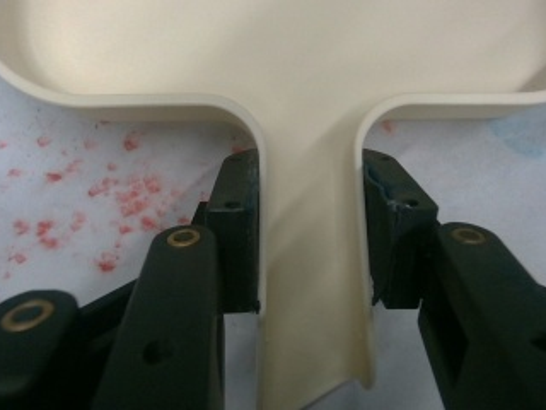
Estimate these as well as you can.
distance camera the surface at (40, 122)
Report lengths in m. Looks like 0.115 m.
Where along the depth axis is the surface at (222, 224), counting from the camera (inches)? Close to 2.9 in.
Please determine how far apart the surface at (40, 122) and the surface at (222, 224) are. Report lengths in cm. It's about 7.9 cm.
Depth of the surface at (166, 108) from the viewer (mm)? 91 mm from the camera.
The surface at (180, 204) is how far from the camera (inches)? It's about 4.4 in away.
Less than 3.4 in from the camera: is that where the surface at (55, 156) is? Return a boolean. false
